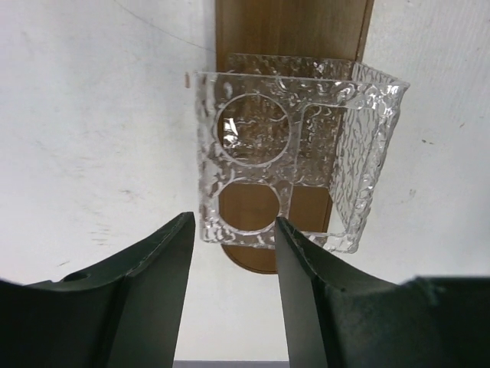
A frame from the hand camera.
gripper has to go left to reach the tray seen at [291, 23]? no
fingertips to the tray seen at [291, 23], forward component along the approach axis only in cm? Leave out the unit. 13
